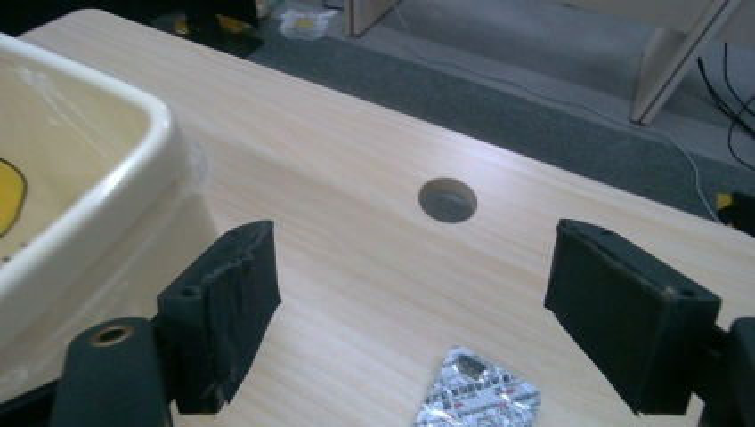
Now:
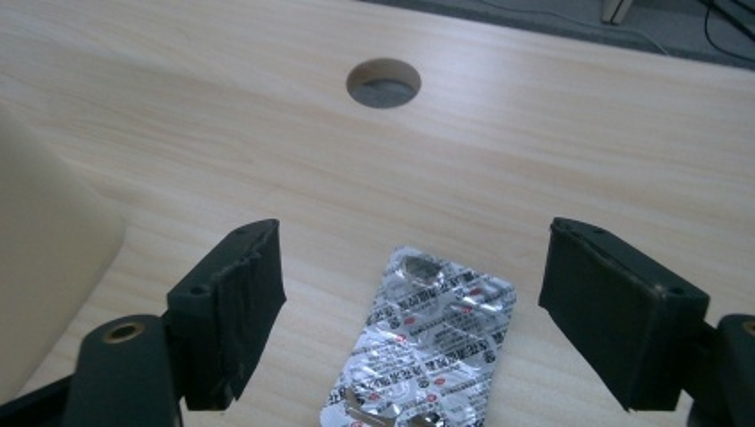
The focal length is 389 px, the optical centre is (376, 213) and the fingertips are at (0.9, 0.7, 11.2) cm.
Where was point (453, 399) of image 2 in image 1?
out of view
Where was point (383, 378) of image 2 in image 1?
out of view
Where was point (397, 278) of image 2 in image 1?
[453, 370]
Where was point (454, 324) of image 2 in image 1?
[492, 414]
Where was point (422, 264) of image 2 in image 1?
[472, 362]
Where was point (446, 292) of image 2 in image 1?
[488, 388]
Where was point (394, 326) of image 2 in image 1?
[446, 407]
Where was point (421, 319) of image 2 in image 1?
[467, 406]
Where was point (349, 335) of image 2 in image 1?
[410, 408]
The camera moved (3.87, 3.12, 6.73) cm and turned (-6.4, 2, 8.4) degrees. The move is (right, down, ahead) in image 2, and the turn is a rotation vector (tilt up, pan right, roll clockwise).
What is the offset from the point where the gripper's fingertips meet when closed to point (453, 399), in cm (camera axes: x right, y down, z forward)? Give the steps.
In image 1: out of view, so can't triangulate
Depth ≈ 14.6 cm
Right of the camera = (x − centre x) × depth ÷ focal length = (453 − 376) × 14.6 ÷ 389 = 2.9 cm
Down from the camera = (y − centre y) × depth ÷ focal length = (399 − 213) × 14.6 ÷ 389 = 7.0 cm
Offset = (right, down, depth) − fingertips = (2.9, 7.0, 14.6) − (0.9, 0.7, 11.2) = (2.0, 6.3, 3.4) cm
Between the fingers? no
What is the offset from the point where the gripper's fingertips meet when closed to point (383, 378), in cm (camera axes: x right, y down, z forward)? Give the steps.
In image 1: out of view, so can't triangulate
Depth ≈ 15.2 cm
Right of the camera = (x − centre x) × depth ÷ focal length = (383 − 376) × 15.2 ÷ 389 = 0.3 cm
Down from the camera = (y − centre y) × depth ÷ focal length = (378 − 213) × 15.2 ÷ 389 = 6.4 cm
Offset = (right, down, depth) − fingertips = (0.3, 6.4, 15.2) − (0.9, 0.7, 11.2) = (-0.6, 5.7, 4.0) cm
Between the fingers? no
